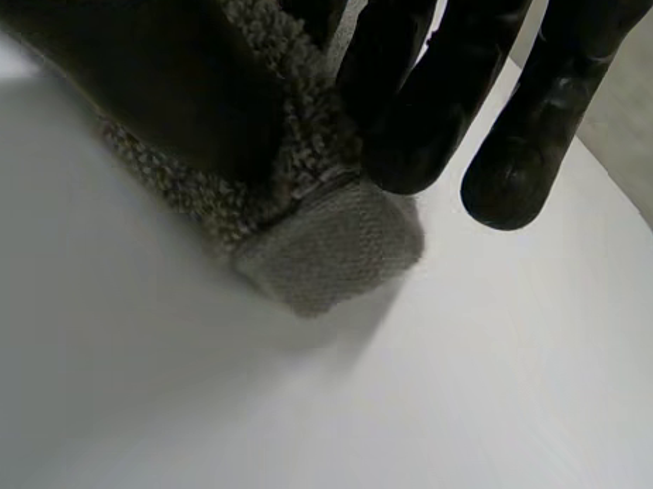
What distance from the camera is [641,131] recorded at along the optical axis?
1.669ft

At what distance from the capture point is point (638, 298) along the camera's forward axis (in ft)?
1.20

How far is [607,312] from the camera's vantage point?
30.5cm

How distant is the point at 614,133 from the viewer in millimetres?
519

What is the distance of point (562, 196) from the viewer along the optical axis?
37.2 cm

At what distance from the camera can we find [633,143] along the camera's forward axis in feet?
1.69

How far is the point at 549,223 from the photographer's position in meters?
0.32

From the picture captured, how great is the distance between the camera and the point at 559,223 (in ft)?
1.09
